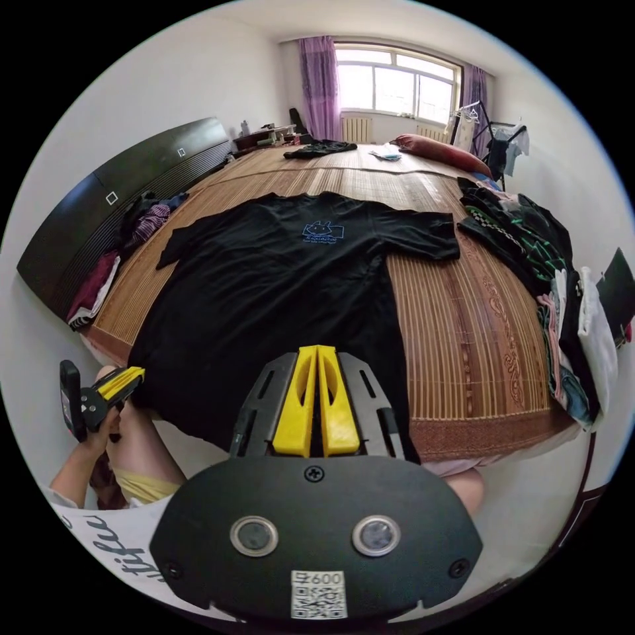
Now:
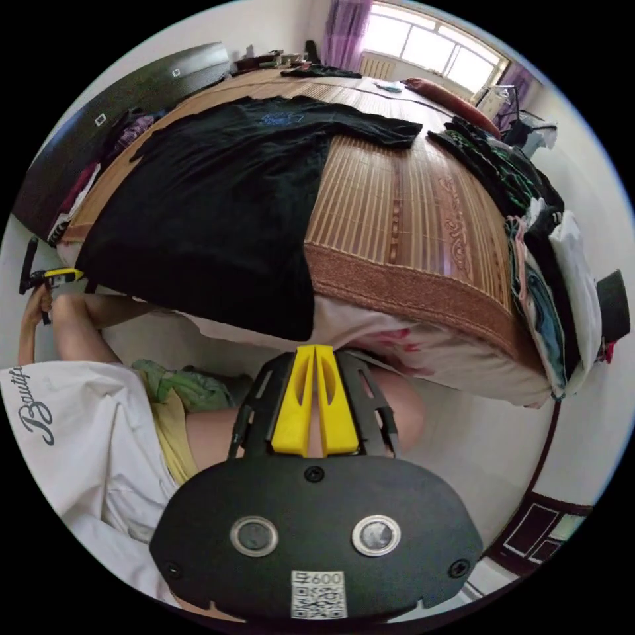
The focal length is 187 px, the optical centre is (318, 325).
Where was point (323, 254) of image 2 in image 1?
[421, 428]
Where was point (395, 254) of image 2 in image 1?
[471, 407]
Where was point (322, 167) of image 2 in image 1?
[397, 318]
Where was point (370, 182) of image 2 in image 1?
[437, 325]
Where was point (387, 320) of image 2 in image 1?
[468, 463]
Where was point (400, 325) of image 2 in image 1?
[476, 462]
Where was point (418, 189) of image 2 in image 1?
[478, 323]
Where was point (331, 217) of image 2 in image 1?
[419, 384]
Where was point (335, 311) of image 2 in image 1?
[432, 469]
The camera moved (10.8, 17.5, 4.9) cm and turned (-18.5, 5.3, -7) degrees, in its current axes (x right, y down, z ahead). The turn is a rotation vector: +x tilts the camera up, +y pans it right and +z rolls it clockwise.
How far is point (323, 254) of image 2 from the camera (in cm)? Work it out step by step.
Same point in image 1: (421, 428)
Lens distortion: too large to triangulate
Depth by eye ≈ 22.9 cm
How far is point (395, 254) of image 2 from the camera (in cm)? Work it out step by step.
Same point in image 1: (471, 407)
Lens distortion: too large to triangulate
Depth by eye ≈ 23.2 cm
